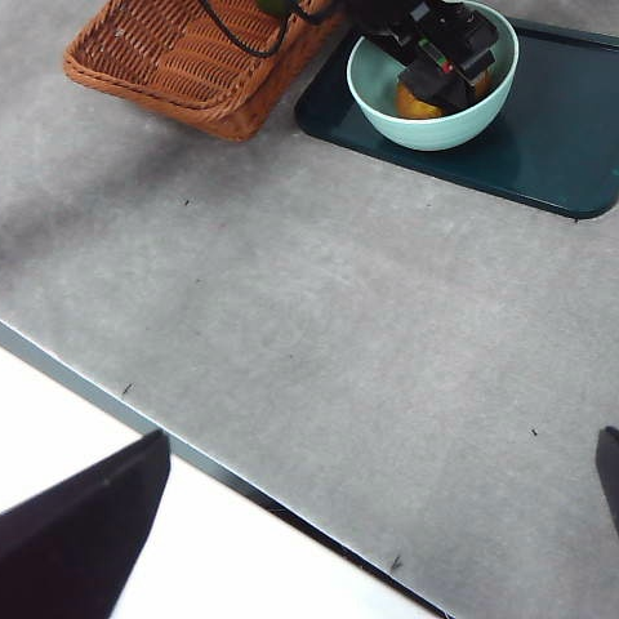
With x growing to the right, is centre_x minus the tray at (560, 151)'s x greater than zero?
No.
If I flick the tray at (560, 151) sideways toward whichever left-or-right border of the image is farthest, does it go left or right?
Left.
